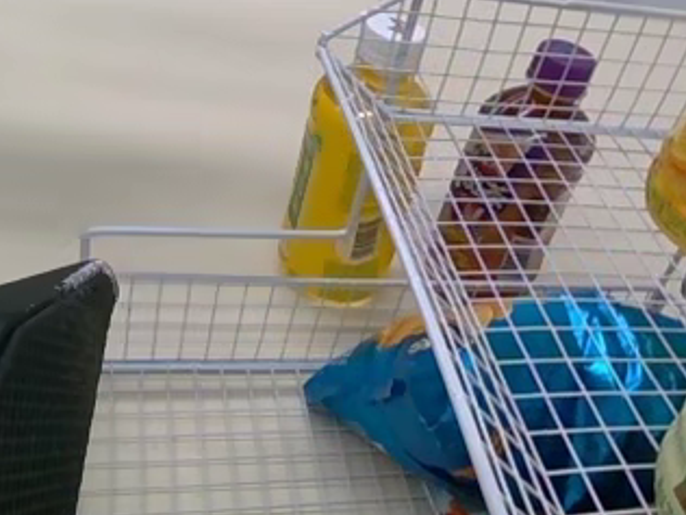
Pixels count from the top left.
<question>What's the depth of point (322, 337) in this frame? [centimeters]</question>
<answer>42.0 cm or so.</answer>
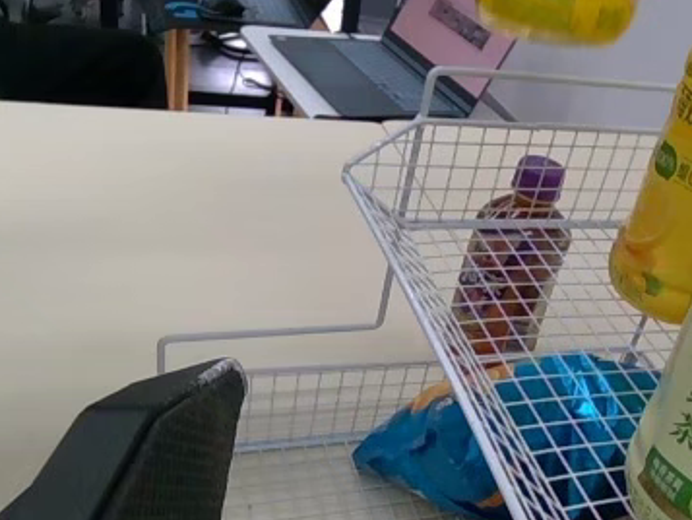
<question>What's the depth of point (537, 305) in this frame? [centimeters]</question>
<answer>45.9 cm or so.</answer>
